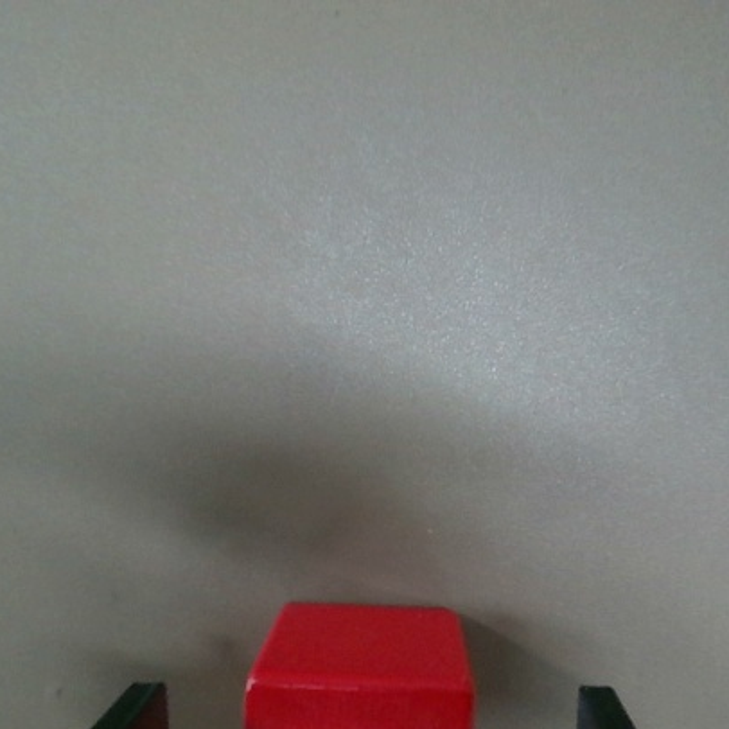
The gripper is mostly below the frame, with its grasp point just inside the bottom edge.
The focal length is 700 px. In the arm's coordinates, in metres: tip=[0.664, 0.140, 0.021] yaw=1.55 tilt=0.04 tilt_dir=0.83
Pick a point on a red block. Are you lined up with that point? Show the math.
Red block: pixel (360, 692)
Going straight down, the gripper lands at: (374, 701)
Offset right in the image ≈ -0.002 m
Offset up in the image ≈ 0.010 m
Image right, in the arm's axes = (cos(yaw), sin(yaw)) = (cos(1.55), sin(1.55)) = (0.021, 1.000)
Image up, in the arm's axes = (-sin(yaw), cos(yaw)) = (-1.000, 0.021)
Move = offset right · image right + offset up · image up = -0.002 · (0.021, 1.000) + 0.010 · (-1.000, 0.021) = (-0.010, -0.002) m
Goal = tip + move = (0.664, 0.140) + (-0.010, -0.002) = (0.654, 0.138) m
Length of the move = √((-0.010)² + (-0.002)²) = 0.010 m
Lined up (within 0.02 m)? 0.010 < 0.02, so yes
